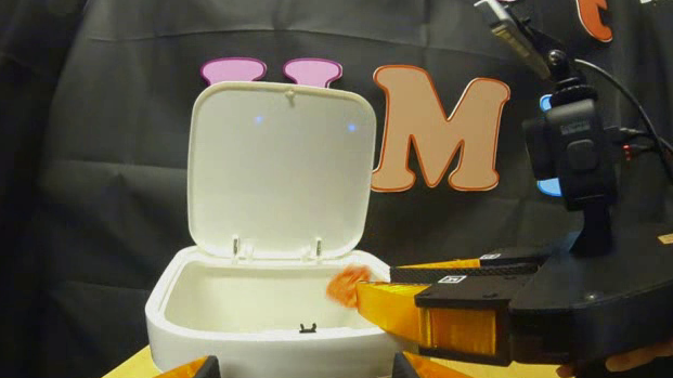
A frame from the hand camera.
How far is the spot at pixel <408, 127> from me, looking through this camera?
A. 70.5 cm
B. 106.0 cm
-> A
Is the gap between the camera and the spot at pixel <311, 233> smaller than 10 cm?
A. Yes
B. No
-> B
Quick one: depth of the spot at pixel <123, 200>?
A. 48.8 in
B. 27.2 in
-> B
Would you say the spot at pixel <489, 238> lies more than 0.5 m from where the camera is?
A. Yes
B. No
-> A
